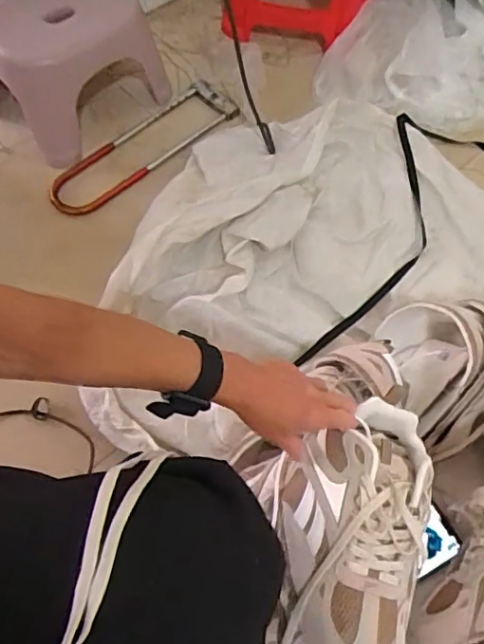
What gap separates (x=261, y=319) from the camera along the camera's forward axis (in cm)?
86.0

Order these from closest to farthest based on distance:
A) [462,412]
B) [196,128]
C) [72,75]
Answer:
1. [462,412]
2. [72,75]
3. [196,128]

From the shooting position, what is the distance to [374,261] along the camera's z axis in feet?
2.989

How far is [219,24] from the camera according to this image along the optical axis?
3.895 feet

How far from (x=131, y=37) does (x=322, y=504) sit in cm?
82.2

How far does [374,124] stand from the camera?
3.454ft

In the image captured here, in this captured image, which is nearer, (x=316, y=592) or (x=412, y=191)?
(x=316, y=592)

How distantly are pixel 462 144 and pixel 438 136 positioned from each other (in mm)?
49

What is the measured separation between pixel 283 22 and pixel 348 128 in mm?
291

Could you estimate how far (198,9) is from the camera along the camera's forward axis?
1.237 meters

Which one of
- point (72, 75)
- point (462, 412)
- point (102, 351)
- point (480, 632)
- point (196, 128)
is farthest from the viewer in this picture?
point (196, 128)

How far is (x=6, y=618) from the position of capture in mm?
577

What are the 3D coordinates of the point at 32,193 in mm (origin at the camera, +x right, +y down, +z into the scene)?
(-390, -241, 1032)

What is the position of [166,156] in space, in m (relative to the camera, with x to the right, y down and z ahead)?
(-0.141, -0.309, 1.037)

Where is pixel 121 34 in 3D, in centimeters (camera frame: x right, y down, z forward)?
(-20.4, -48.5, 93.0)

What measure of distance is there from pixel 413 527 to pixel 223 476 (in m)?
0.227

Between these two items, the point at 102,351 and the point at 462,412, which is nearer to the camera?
the point at 102,351

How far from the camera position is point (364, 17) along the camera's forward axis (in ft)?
4.058

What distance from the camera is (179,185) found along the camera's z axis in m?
0.935

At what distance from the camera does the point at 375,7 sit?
4.062 feet

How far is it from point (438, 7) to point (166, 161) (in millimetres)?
706

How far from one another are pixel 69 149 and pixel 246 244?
1.291ft
